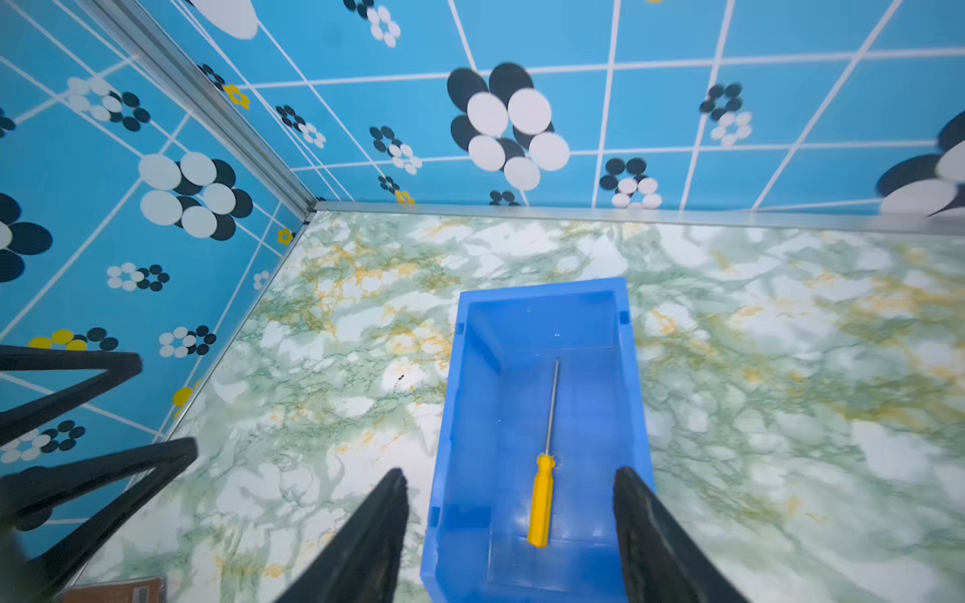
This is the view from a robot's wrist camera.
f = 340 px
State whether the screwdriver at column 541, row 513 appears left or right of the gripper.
right
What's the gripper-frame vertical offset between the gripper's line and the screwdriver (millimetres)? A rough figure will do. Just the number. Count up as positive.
-201
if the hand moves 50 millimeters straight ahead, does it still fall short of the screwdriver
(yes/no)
yes
